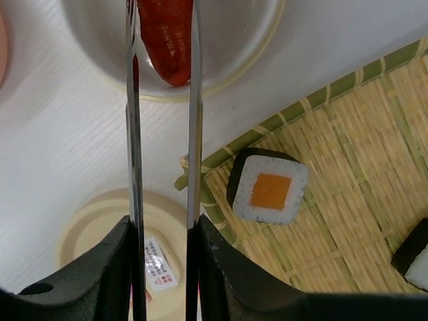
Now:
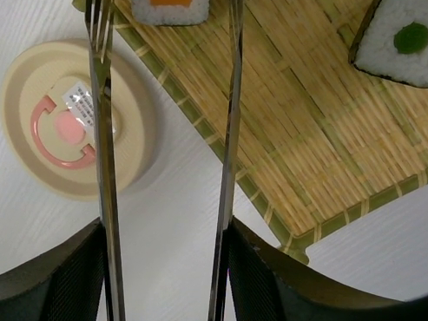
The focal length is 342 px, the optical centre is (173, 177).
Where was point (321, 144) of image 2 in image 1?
hidden
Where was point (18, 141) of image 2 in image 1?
hidden
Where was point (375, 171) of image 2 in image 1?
out of view
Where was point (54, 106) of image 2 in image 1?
hidden
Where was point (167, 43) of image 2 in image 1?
[243, 221]
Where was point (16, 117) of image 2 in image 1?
[70, 250]
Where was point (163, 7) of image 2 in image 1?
[260, 208]
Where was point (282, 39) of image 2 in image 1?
[340, 235]
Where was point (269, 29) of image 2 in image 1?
[331, 226]
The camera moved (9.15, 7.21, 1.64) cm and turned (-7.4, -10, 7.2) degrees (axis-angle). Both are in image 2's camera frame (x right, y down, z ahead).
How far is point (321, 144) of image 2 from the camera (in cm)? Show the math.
In image 1: hidden, so can't triangulate
Estimated depth ≈ 20.5 cm
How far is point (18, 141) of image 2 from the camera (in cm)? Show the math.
In image 1: hidden, so can't triangulate
Estimated depth ≈ 25.9 cm
